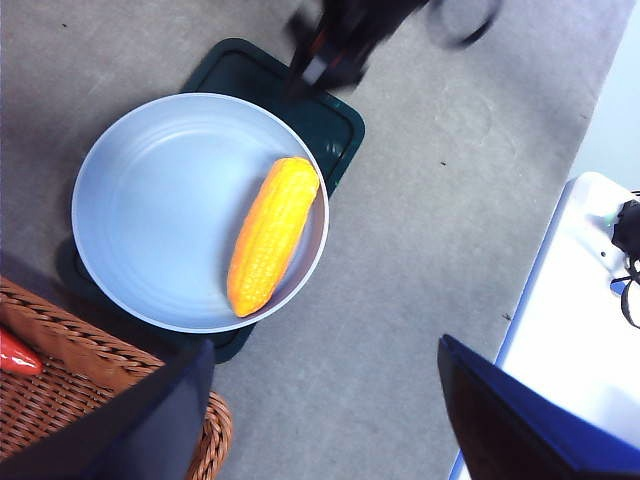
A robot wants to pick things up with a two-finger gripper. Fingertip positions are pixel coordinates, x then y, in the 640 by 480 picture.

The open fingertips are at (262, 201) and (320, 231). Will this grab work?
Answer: No

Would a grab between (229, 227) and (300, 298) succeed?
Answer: Yes

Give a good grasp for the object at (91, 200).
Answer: [[233, 209], [332, 193]]

